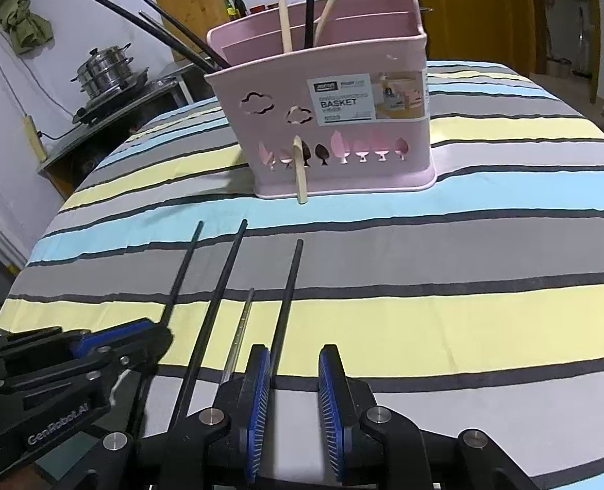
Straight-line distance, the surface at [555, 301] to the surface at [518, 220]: 6 cm.
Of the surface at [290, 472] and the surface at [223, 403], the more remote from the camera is the surface at [290, 472].
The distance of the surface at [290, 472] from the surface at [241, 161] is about 27 cm.
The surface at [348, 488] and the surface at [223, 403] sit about 7 cm from each other.
